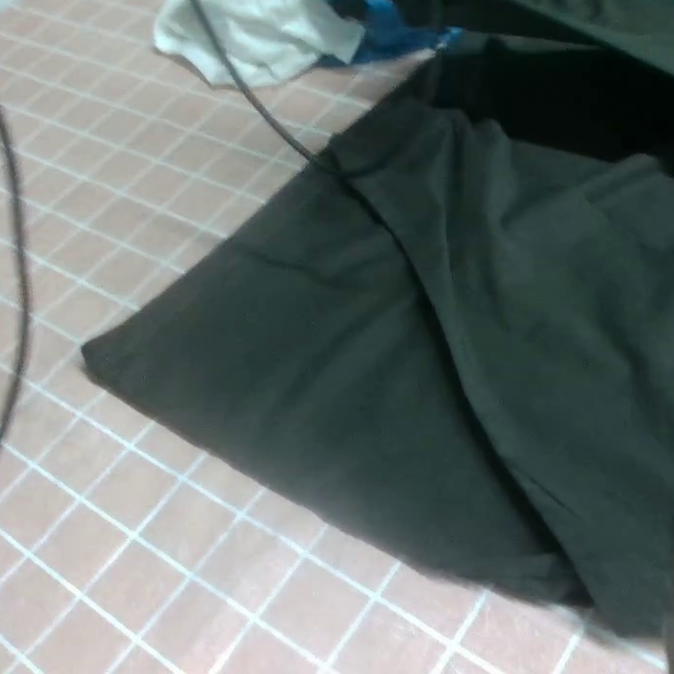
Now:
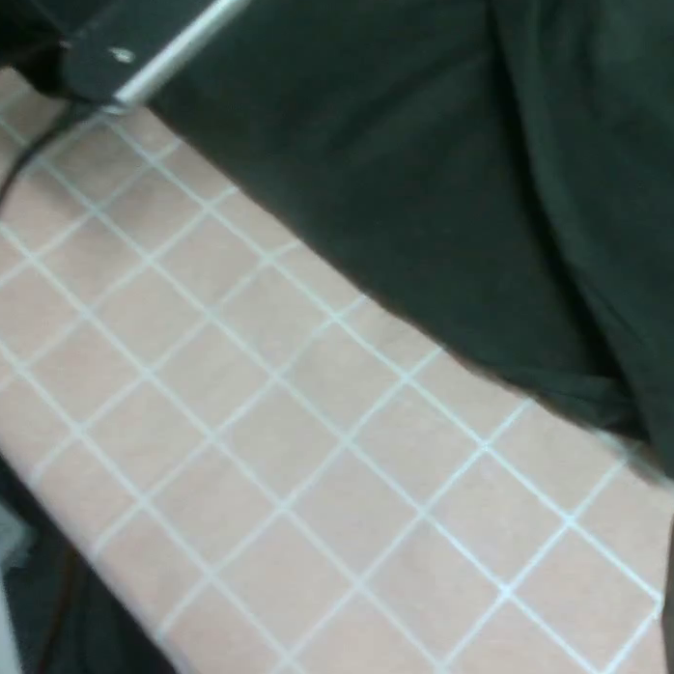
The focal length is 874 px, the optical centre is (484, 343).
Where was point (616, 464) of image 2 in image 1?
[575, 636]
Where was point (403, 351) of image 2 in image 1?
[367, 570]
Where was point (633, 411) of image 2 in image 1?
[576, 580]
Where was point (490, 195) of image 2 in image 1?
[425, 415]
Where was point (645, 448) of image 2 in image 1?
[596, 614]
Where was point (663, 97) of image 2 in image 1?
[560, 304]
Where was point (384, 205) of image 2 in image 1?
[335, 442]
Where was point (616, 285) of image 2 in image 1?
[546, 471]
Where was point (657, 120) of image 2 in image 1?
[557, 324]
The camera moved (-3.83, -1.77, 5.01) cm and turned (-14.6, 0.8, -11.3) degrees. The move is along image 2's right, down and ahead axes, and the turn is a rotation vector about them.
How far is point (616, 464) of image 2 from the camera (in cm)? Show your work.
In image 1: (575, 636)
Lens distortion: small
Without the rotation = (575, 636) rotated by (14.6, -0.8, 11.3) degrees = (524, 414)
Parallax in x = 524 − 616 = -92 px
Pixels from centre = 524 − 484 = 40 px
Depth = (focal length × move right − pixels from centre × move ahead) / parallax = (874 × (-3.83) − 40 × 5.01) / (-92) = (-3347.42 − 200.4) / (-92) = -3547.82 / (-92) = 38.6 cm
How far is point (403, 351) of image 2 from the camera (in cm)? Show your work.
In image 1: (367, 570)
Lens distortion: small
Without the rotation = (367, 570) rotated by (14.6, -0.8, 11.3) degrees = (339, 317)
Parallax in x = 339 − 403 = -64 px
Pixels from centre = 339 − 484 = -145 px
Depth = (focal length × move right − pixels from centre × move ahead) / parallax = (874 × (-3.83) − (-145) × 5.01) / (-64) = (-3347.42 − (-726.45)) / (-64) = -2620.97 / (-64) = 41.0 cm
